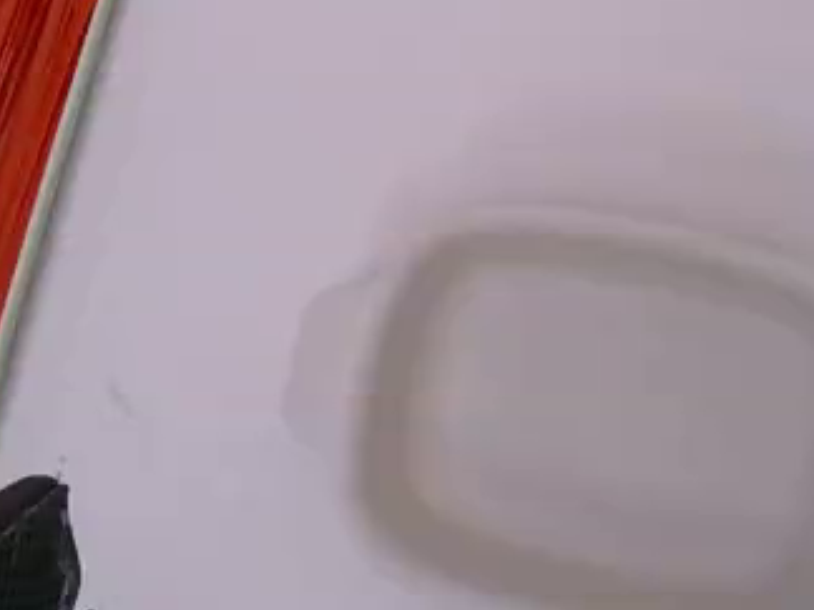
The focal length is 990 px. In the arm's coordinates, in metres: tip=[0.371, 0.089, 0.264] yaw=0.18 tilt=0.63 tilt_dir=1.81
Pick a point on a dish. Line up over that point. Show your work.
Dish: at (616, 407)
Going straight down, the gripper lands at: (589, 389)
Offset right in the picture ≈ 0.011 m
Offset up in the picture ≈ -0.007 m
Picture right, in the arm's axes = (cos(yaw), sin(yaw)) = (cos(0.18), sin(0.18)) = (0.984, 0.179)
Picture up, in the arm's axes = (-sin(yaw), cos(yaw)) = (-0.179, 0.984)
Move = offset right × picture right + offset up × picture up = 0.011 × (0.984, 0.179) + (-0.007) × (-0.179, 0.984) = (0.012, -0.005) m
Goal = tip + move = (0.371, 0.089) + (0.012, -0.005) = (0.383, 0.084) m
Distance to move = √(0.012² + (-0.005)²) = 0.013 m
Lined up to begin with (within 0.02 m)? 0.013 < 0.02, so yes
